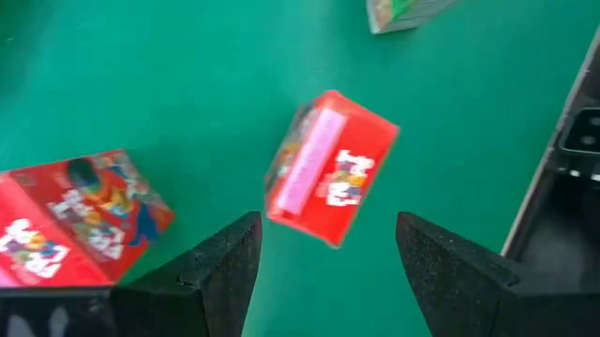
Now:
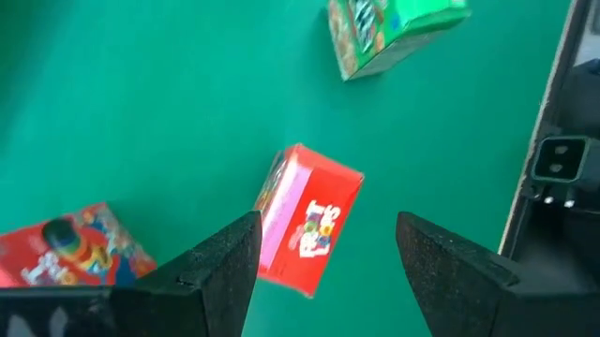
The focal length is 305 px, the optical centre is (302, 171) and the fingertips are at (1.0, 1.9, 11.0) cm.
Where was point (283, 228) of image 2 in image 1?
[312, 176]
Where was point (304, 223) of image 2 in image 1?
[334, 171]
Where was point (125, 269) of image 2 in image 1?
[144, 214]
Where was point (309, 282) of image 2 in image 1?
[336, 231]
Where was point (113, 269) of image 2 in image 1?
[134, 213]
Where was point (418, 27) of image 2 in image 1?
out of view
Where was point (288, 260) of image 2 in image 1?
[315, 208]
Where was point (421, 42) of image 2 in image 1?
out of view
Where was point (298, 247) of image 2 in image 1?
[327, 195]
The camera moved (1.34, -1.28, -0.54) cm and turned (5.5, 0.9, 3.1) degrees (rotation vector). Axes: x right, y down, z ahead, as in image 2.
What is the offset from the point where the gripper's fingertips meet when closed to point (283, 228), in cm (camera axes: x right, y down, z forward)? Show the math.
Same point in image 1: (312, 176)
Lens distortion: small
Without the rotation = (312, 176) rotated by (-5.5, -0.9, -3.1) degrees = (308, 205)
Shift in x = 308 - 283 = 25 px
Pixels from centre = 308 - 302 = 6 px
Depth = (focal length × move right - pixels from centre × move ahead) / shift = (305 × 1.34 - 6 × (-0.54)) / 25 = (408.7 - (-3.24)) / 25 = 411.94 / 25 = 16.5 cm
Right of the camera = (x - centre x) × depth / focal length = (283 - 302) × 16.5 / 305 = -1.0 cm
Down from the camera = (y - centre y) × depth / focal length = (228 - 171) × 16.5 / 305 = 3.1 cm
From the fingertips = (right, down, depth) - fingertips = (-1.0, 3.1, 16.5) - (1.0, 1.9, 11.0) = (-2.0, 1.2, 5.5) cm
Would closing now pinch that exact spot? no
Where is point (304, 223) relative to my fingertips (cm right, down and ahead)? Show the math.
Same point in image 1: (334, 171)
Lens distortion: small
Without the rotation = (334, 171) rotated by (-5.5, -0.9, -3.1) degrees = (330, 199)
Shift in x = 330 - 304 = 26 px
Pixels from centre = 330 - 302 = 28 px
Depth = (focal length × move right - pixels from centre × move ahead) / shift = (305 × 1.34 - 28 × (-0.54)) / 26 = (408.7 - (-15.12)) / 26 = 423.82 / 26 = 16.3 cm
Right of the camera = (x - centre x) × depth / focal length = (304 - 302) × 16.3 / 305 = 0.1 cm
Down from the camera = (y - centre y) × depth / focal length = (223 - 171) × 16.3 / 305 = 2.8 cm
From the fingertips = (right, down, depth) - fingertips = (0.1, 2.8, 16.3) - (1.0, 1.9, 11.0) = (-0.9, 0.9, 5.3) cm
Would closing now pinch that exact spot? no
